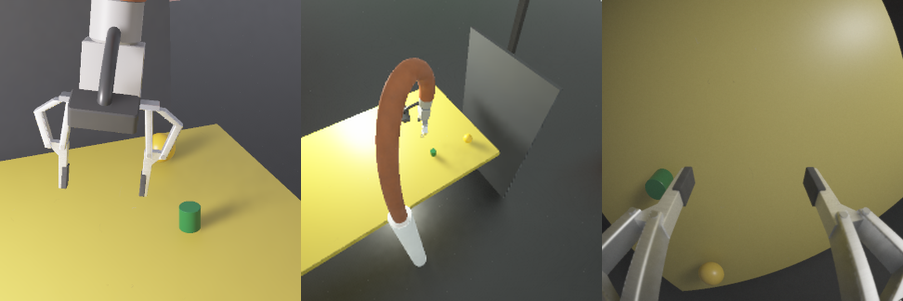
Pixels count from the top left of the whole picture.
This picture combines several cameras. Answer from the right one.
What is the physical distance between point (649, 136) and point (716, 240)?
0.570ft

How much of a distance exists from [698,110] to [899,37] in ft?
6.66

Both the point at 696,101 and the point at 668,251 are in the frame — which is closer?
the point at 696,101

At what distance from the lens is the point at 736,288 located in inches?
17.91

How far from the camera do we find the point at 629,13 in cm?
11.5

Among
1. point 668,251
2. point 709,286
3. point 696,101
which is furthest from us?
point 709,286

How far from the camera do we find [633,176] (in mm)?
177

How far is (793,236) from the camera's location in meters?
0.24

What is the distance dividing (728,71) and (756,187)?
5.42 inches

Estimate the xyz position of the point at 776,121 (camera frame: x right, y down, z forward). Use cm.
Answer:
(2.6, -3.2, 18.3)

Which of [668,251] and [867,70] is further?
[668,251]

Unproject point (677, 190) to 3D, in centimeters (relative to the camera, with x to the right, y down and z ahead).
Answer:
(-4.4, 2.4, 9.0)

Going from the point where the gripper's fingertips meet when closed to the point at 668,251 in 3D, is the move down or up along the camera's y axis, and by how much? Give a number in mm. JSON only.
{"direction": "down", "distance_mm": 150}

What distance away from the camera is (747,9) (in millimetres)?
140

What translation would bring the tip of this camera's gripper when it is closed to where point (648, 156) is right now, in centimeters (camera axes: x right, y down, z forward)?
(-12.1, -1.1, 5.7)

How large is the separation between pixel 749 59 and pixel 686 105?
3.26 inches

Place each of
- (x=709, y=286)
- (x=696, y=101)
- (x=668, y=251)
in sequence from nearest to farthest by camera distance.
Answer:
(x=696, y=101) < (x=668, y=251) < (x=709, y=286)

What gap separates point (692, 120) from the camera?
0.17 meters

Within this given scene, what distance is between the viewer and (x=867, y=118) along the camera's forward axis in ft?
0.65

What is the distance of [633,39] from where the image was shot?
129 mm

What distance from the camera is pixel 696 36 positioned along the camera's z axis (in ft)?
0.47

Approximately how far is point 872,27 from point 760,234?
1.186 feet

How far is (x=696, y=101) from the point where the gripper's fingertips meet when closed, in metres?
0.10

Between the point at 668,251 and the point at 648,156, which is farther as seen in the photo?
the point at 668,251

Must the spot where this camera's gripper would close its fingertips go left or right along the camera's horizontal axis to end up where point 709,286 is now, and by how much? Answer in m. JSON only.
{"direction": "left", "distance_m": 0.088}

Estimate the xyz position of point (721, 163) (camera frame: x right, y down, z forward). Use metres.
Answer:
(-0.035, 0.015, 0.188)

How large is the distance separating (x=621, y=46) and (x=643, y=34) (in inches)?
1.27
